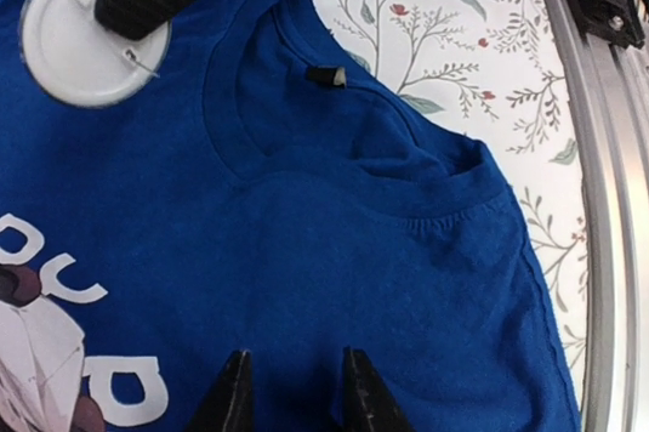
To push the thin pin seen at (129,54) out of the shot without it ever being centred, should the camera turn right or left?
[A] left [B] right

[B] right

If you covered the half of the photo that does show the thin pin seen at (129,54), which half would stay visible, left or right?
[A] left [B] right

[B] right

